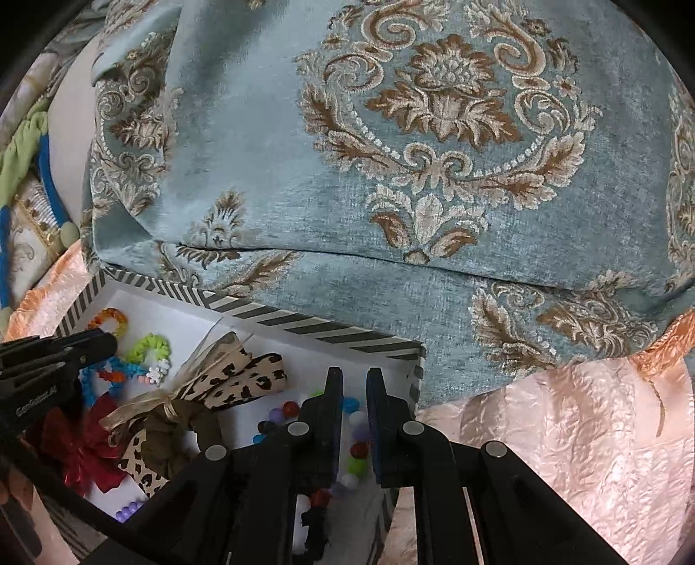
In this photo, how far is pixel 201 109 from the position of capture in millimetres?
158

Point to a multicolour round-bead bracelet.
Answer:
[357, 452]

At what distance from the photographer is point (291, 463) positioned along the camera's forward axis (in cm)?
6.2

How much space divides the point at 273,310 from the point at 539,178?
0.196 metres

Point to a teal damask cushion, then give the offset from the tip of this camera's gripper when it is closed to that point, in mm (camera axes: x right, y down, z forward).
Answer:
(413, 152), offset (41, -139, 23)

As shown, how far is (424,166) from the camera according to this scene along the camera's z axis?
0.507 feet

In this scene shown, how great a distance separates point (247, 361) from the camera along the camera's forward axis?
0.457 feet

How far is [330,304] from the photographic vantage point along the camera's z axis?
0.591 ft

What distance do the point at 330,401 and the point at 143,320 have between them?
0.211 m

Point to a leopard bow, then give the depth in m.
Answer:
(230, 383), 0.137 m

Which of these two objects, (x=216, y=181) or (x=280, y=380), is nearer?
(x=280, y=380)

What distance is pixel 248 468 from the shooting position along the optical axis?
0.201ft

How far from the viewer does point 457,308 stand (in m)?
0.176

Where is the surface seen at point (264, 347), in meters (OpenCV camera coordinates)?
(-0.057, 0.026, 0.173)

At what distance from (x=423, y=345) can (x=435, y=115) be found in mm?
146

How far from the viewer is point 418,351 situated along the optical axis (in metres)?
0.139

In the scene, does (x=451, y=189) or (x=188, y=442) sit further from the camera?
(x=451, y=189)

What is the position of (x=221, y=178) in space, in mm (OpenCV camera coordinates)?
(-115, -116, 199)

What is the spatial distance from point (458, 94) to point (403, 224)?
10.3cm

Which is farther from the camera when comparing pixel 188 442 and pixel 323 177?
pixel 323 177
